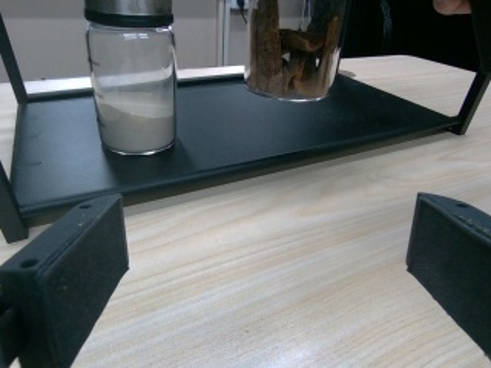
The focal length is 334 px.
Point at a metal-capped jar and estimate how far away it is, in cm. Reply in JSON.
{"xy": [131, 79], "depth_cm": 21.3}
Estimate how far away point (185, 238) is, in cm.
18.9
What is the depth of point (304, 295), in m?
0.160
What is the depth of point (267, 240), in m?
0.192
